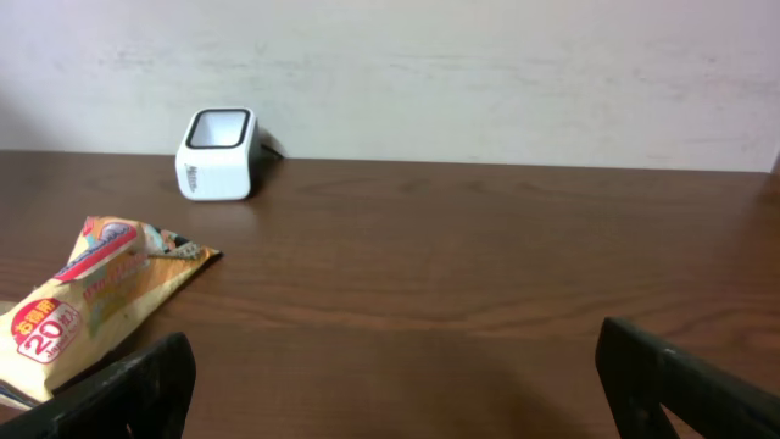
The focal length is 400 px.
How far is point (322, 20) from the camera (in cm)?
51.5
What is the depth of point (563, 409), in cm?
25.9
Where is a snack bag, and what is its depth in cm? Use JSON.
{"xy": [134, 260], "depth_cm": 30.8}
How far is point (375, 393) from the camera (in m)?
0.27
